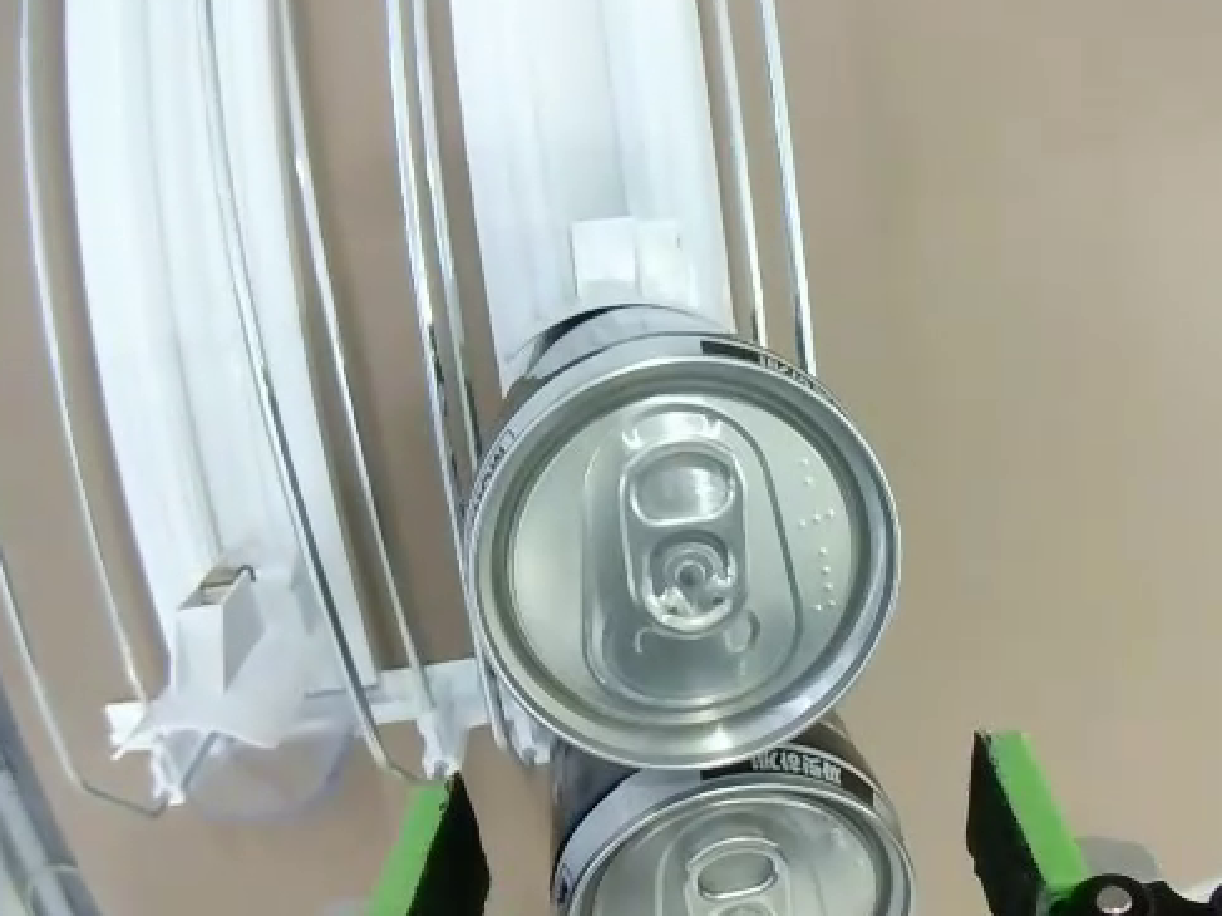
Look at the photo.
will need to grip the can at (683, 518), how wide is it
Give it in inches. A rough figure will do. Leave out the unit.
2
